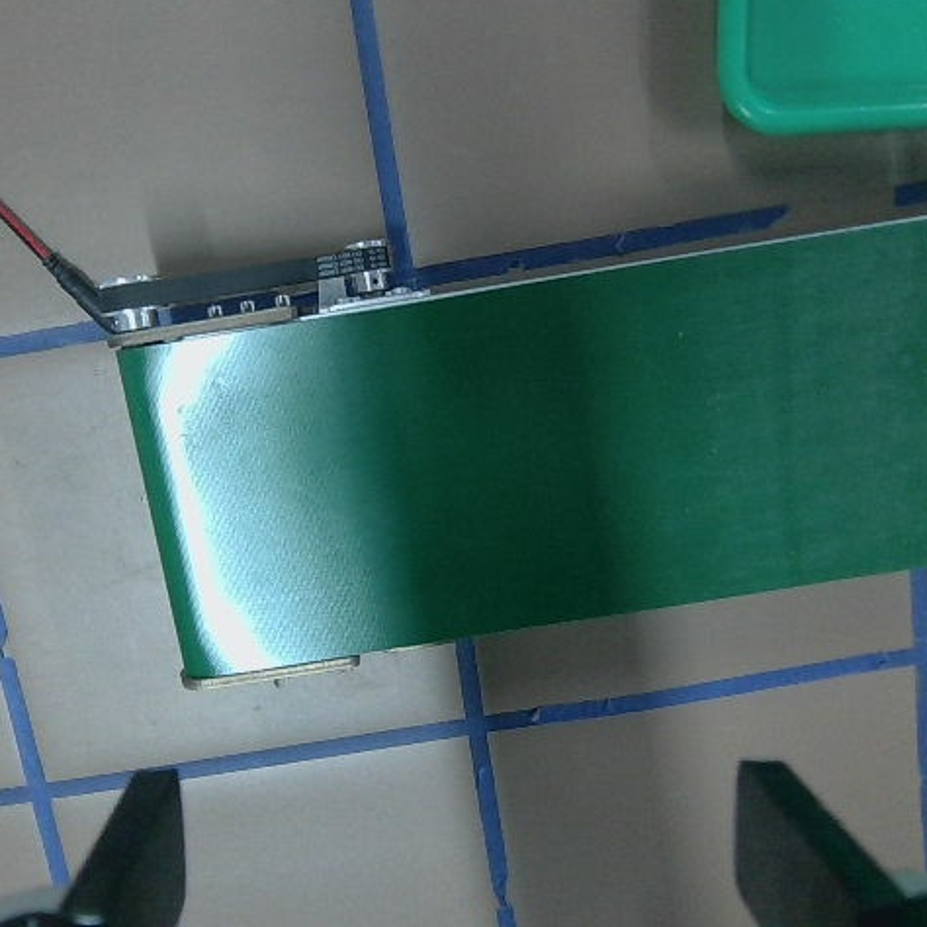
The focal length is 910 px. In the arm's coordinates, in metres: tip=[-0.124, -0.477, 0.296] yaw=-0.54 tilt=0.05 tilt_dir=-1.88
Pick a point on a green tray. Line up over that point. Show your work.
Green tray: at (812, 57)
Where the gripper would land: (407, 510)
Error right in the picture ~ 0.193 m
Error up in the picture ~ 0.197 m
Picture right, in the arm's axes = (cos(yaw), sin(yaw)) = (cos(-0.54), sin(-0.54)) = (0.858, -0.514)
Picture up, in the arm's axes = (-sin(yaw), cos(yaw)) = (0.514, 0.858)
Move = error right * picture right + error up * picture up = 0.193 * (0.858, -0.514) + 0.197 * (0.514, 0.858) = (0.267, 0.070) m
Target = tip + move = (-0.124, -0.477) + (0.267, 0.070) = (0.143, -0.407) m
Distance to move = sqrt(0.267**2 + 0.070**2) = 0.276 m
Lined up before moving (within 0.02 m)? 0.276 >= 0.02, so no
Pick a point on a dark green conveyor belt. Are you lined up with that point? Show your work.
Dark green conveyor belt: at (769, 417)
Where the gripper would land: (407, 510)
Error right in the picture ~ 0.153 m
Error up in the picture ~ 0.037 m
Picture right, in the arm's axes = (cos(yaw), sin(yaw)) = (cos(-0.54), sin(-0.54)) = (0.858, -0.514)
Picture up, in the arm's axes = (-sin(yaw), cos(yaw)) = (0.514, 0.858)
Move = error right * picture right + error up * picture up = 0.153 * (0.858, -0.514) + 0.037 * (0.514, 0.858) = (0.150, -0.047) m
Target = tip + move = (-0.124, -0.477) + (0.150, -0.047) = (0.026, -0.524) m
Distance to move = sqrt(0.150**2 + (-0.047)**2) = 0.157 m
Lined up (within 0.02 m)? 0.157 >= 0.02, so no
